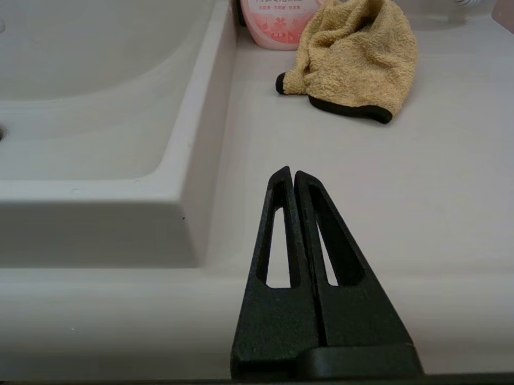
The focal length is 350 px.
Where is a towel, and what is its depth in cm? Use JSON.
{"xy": [352, 72], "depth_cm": 32.2}
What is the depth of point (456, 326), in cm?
17.9
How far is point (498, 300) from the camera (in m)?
0.185
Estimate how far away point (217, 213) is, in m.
0.235
